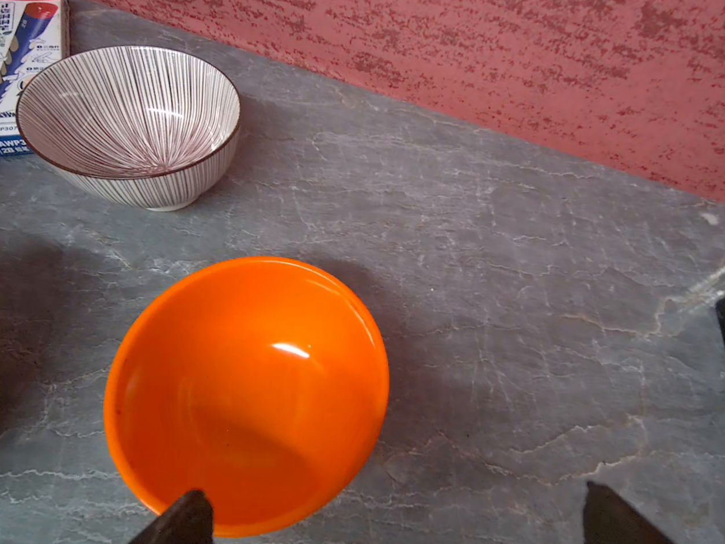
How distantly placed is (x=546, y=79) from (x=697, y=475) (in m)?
0.321

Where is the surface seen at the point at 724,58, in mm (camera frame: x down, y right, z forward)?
(-168, 307, 312)

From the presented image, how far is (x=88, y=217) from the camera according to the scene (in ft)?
0.883

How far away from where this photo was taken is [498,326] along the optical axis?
0.262 meters

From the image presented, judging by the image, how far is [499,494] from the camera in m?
0.202

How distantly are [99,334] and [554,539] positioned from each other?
27.0 cm

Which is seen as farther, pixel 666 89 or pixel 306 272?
pixel 666 89

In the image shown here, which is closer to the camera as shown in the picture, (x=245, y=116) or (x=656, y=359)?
(x=656, y=359)

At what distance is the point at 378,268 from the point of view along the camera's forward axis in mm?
276

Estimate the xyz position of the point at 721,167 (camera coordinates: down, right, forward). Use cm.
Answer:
(-9.9, 36.7, 37.2)

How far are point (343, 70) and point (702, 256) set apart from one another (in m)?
0.381

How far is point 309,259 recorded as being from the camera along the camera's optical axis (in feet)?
0.895

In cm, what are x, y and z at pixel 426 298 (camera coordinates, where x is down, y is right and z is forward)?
(1.8, 4.6, 26.8)

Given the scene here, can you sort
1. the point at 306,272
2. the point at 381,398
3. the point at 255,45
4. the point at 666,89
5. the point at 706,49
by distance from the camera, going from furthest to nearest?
the point at 255,45
the point at 666,89
the point at 706,49
the point at 306,272
the point at 381,398

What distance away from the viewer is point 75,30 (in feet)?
1.232

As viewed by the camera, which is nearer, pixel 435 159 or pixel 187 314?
pixel 187 314

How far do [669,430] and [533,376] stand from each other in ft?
0.310

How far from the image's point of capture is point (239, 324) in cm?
20.4

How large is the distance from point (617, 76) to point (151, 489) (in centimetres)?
43.8

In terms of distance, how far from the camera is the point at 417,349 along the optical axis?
0.245 meters

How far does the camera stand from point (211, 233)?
27.5 centimetres

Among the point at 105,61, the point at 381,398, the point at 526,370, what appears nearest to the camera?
the point at 381,398

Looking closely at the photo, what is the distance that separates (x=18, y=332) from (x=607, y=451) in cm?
34.2
